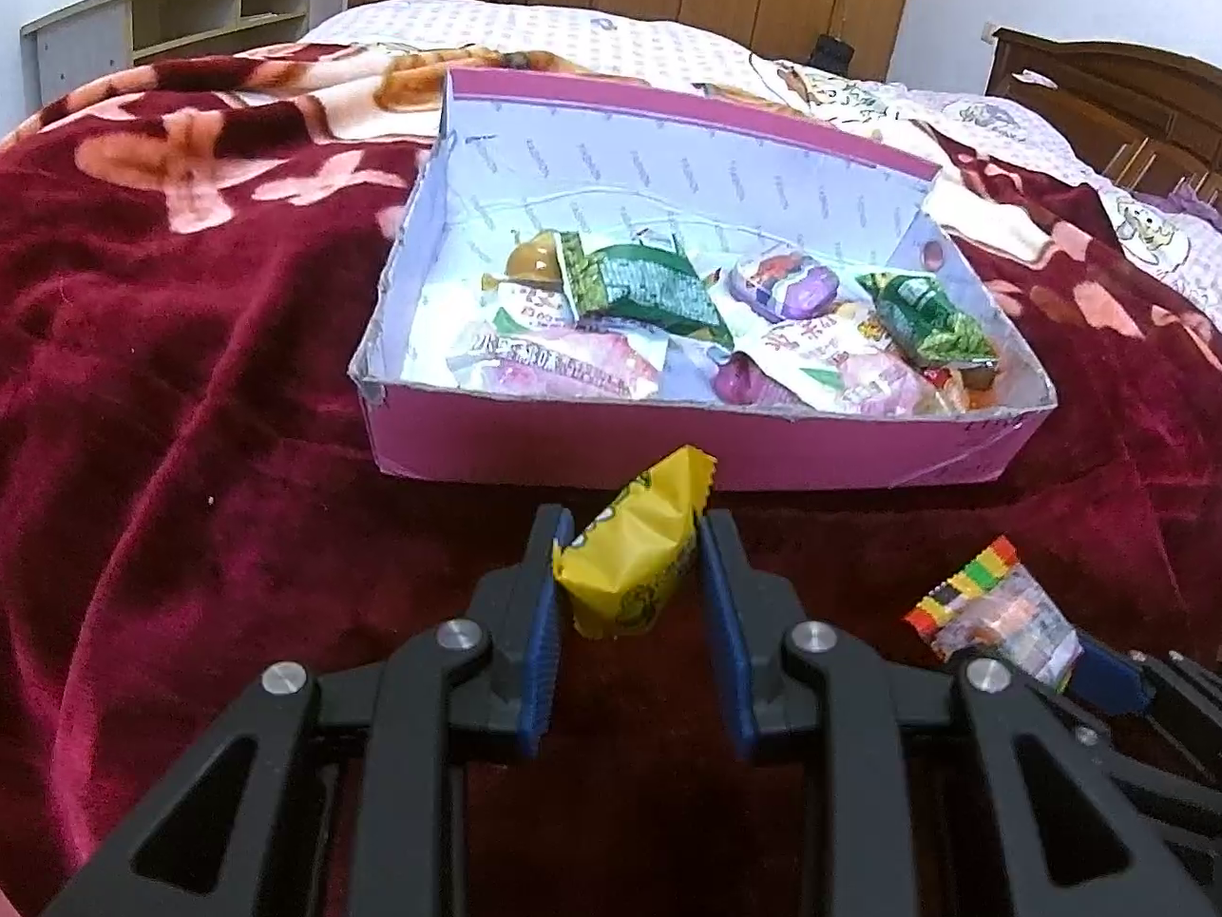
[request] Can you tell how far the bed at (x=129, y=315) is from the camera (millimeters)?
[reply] I'd say 178 millimeters.
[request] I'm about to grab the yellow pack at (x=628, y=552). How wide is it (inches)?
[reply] It's about 0.8 inches across.
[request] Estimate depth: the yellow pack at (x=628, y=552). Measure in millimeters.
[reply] Roughly 104 millimeters.
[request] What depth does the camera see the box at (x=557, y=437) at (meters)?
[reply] 0.174 meters, roughly.
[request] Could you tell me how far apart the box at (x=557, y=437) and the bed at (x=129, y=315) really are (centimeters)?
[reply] About 19.2 centimeters, straight-line.
